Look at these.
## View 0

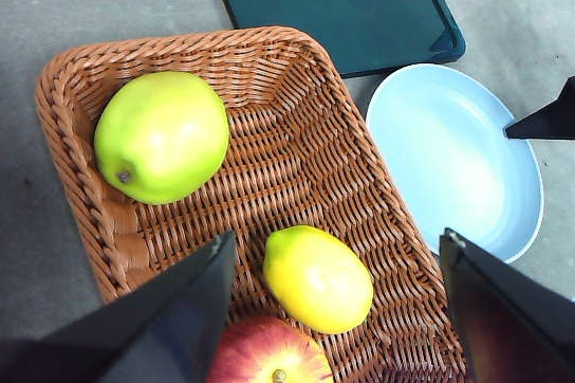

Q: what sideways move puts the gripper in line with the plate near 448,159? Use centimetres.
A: 10.9 cm right
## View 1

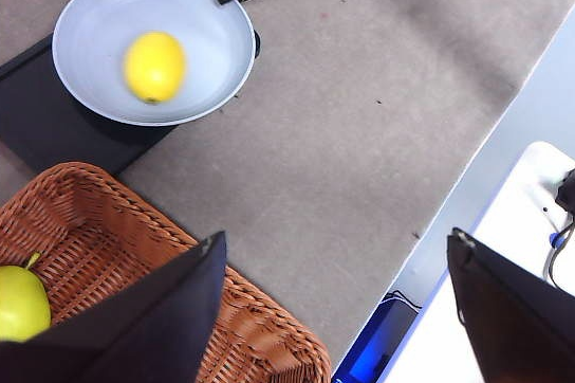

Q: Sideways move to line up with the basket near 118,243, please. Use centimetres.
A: 20.2 cm left
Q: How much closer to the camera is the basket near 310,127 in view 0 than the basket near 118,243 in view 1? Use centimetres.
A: 6.8 cm
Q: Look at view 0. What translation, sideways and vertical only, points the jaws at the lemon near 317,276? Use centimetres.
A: 1.3 cm left; 9.9 cm down
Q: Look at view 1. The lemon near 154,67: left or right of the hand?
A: Left
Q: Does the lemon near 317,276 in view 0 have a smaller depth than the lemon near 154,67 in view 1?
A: Yep
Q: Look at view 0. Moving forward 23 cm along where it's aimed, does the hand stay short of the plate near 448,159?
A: Yep
